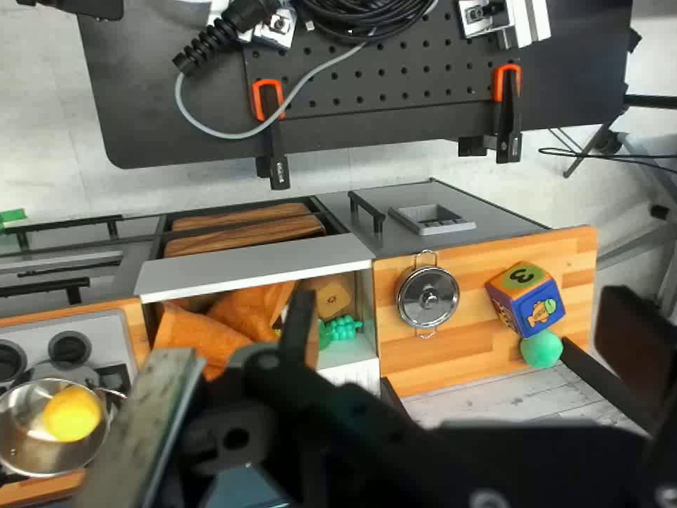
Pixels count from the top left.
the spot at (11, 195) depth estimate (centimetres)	117
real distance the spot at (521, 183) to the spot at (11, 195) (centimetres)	123
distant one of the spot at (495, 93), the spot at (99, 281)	spot at (99, 281)
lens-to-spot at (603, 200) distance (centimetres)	146
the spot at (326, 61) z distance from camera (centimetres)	53
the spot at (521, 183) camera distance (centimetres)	139
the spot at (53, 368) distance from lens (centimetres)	68
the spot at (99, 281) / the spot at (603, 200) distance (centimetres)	132
